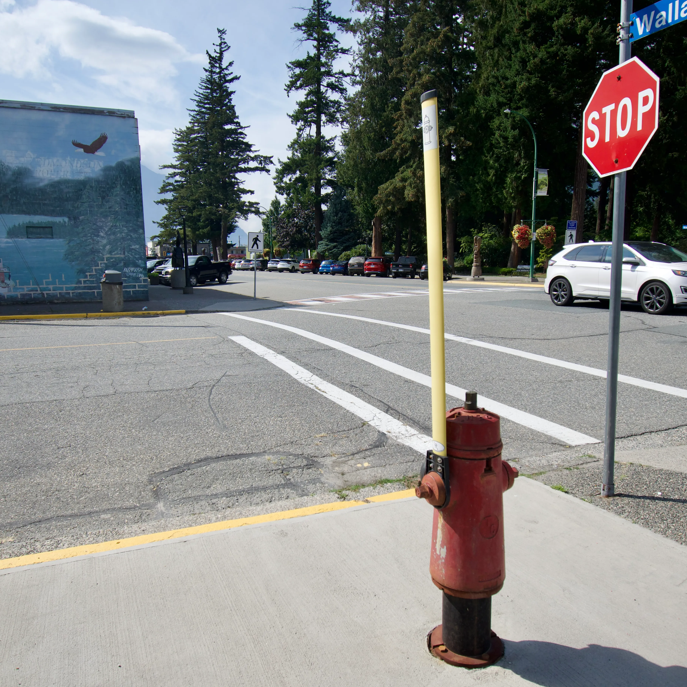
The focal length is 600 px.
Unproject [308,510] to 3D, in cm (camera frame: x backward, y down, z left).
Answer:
(-386, 107, 22)

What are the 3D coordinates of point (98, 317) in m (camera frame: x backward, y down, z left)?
(-15.83, -0.69, 6.42)

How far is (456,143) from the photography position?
1631 inches

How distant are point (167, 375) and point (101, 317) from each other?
895cm

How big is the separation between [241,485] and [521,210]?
38770 millimetres

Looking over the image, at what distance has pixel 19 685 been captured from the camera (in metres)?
2.26

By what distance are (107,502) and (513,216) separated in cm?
4287

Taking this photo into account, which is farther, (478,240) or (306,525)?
(478,240)

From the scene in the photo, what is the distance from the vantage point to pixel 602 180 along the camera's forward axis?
139ft

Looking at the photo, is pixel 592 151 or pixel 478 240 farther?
pixel 478 240

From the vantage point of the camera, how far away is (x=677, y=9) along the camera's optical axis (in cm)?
386

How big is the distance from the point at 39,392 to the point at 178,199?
68.6 metres

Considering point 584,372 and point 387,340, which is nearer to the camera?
point 584,372

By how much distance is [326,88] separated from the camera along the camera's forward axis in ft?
196

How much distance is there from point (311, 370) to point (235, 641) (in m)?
5.55

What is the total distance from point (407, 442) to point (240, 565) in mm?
2477

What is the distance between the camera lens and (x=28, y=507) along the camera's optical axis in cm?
407

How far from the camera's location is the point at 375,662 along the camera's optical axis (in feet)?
7.75

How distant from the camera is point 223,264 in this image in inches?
1346

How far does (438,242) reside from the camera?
84.2 inches

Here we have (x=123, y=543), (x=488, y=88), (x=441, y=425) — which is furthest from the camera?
(x=488, y=88)

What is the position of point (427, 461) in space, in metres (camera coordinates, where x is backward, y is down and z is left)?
(-2.30, 0.45, -0.32)

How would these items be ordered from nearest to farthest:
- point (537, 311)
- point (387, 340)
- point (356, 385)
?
point (356, 385) → point (387, 340) → point (537, 311)
